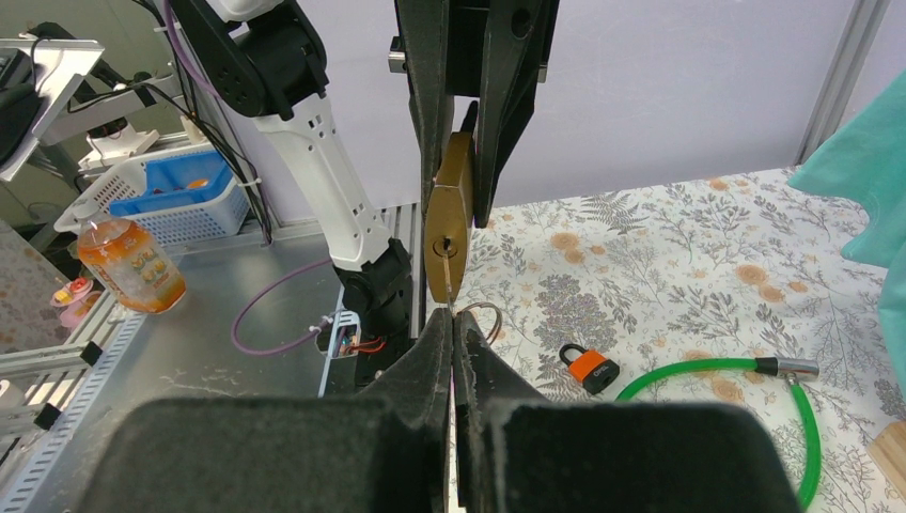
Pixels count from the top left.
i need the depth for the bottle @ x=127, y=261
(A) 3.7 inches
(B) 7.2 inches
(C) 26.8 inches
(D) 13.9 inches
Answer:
C
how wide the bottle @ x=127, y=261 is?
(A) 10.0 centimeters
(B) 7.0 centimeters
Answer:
A
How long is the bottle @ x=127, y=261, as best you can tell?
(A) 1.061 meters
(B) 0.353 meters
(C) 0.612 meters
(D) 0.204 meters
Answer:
D
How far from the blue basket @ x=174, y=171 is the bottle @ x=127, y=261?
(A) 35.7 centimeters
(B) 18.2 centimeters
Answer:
A
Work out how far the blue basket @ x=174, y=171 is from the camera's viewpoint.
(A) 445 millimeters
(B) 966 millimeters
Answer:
B
